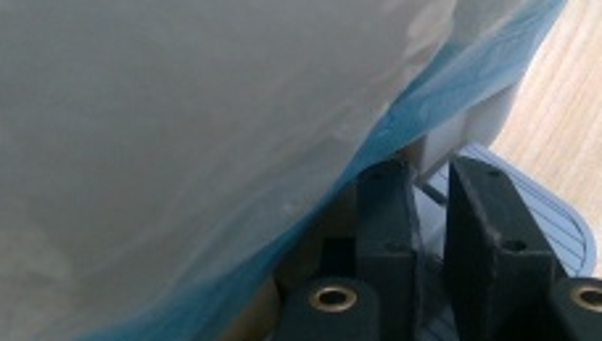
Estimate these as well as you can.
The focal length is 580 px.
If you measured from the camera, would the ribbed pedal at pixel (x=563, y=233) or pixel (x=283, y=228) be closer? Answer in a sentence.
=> Of the ribbed pedal at pixel (x=563, y=233) and pixel (x=283, y=228), the lower depth value goes to pixel (x=283, y=228).
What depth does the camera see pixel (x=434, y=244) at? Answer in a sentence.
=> Relative to the camera, pixel (x=434, y=244) sits at a depth of 4.3 inches.
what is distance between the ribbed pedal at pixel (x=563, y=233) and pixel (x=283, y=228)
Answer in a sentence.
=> The actual distance between the ribbed pedal at pixel (x=563, y=233) and pixel (x=283, y=228) is close to 2.6 inches.
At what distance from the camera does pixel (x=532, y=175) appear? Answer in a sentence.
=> Judging by eye, pixel (x=532, y=175) is 5.2 inches from the camera.
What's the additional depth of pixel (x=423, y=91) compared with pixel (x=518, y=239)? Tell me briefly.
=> The extra depth of pixel (x=423, y=91) over pixel (x=518, y=239) is 0.8 inches.
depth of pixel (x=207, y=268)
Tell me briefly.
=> Pixel (x=207, y=268) sits 3.5 inches from the camera.
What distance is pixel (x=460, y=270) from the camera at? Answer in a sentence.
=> The estimated depth of pixel (x=460, y=270) from the camera is 3.4 inches.
